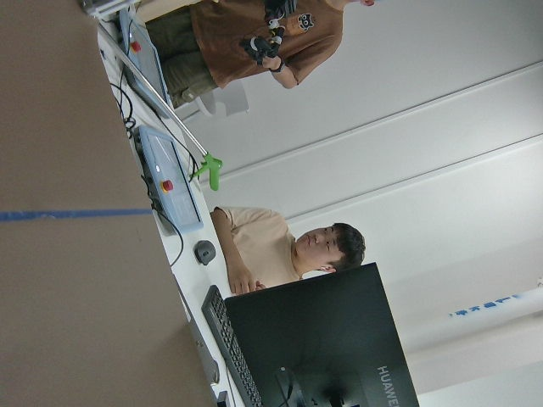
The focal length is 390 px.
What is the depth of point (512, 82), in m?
2.42
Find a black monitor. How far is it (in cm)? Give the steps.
Position in the image: (319, 341)
Endpoints: (250, 369), (397, 334)
Size in pixels = sqrt((397 - 250)^2 + (369 - 334)^2) = 151 px
True size ≈ 31.4 cm
Distance = focal length * true size / size in pixels = 390 * 31.4 / 151 = 81.1 cm
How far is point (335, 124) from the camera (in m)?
2.57
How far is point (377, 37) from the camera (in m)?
2.53
